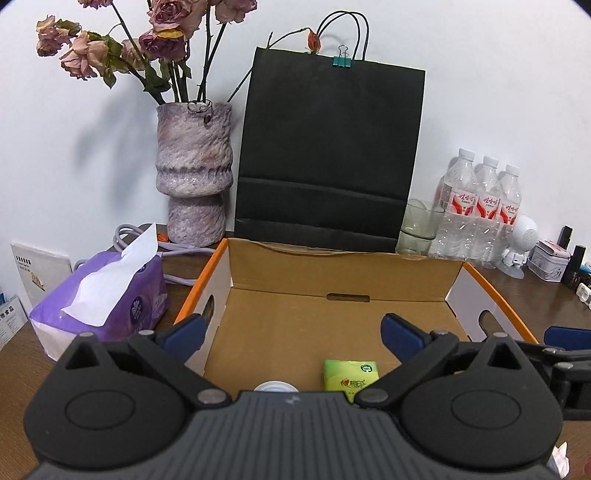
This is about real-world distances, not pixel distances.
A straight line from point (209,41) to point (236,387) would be 41 centimetres long.
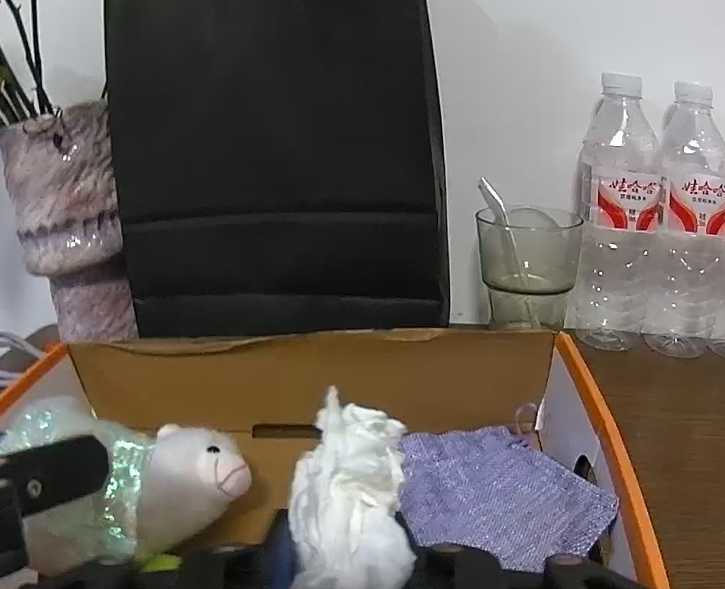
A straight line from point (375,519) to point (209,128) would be 34 centimetres long.
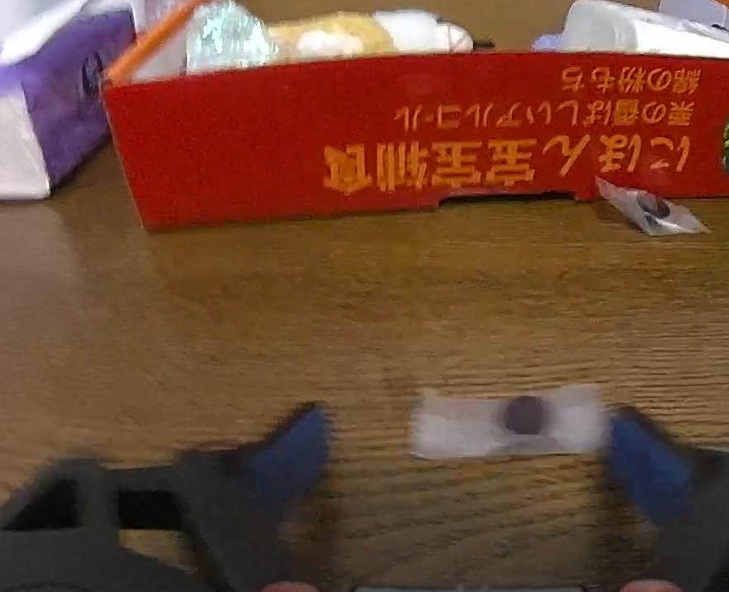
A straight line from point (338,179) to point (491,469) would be 14 centimetres long.
